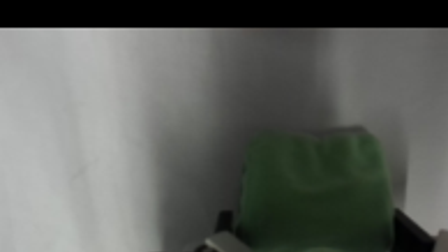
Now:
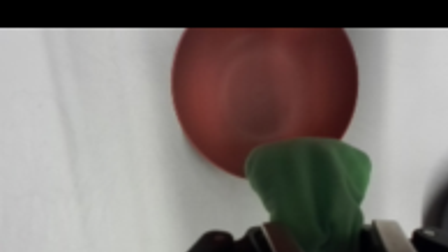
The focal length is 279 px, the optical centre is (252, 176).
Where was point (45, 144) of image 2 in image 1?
out of view
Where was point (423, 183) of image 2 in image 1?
out of view
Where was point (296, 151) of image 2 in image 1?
moved
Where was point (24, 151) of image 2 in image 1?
out of view
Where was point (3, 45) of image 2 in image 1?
out of view
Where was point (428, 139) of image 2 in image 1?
out of view
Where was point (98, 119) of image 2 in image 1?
out of view
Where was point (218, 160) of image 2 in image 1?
out of view
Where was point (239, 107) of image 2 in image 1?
out of view
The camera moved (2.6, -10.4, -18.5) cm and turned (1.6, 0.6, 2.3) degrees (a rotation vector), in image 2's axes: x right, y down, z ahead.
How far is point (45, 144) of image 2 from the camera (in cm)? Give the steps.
Match in image 1: out of view, so can't triangulate
Depth by eye ≈ 30.9 cm
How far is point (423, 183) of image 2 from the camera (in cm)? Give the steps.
Match in image 1: out of view, so can't triangulate
Depth by eye ≈ 35.5 cm
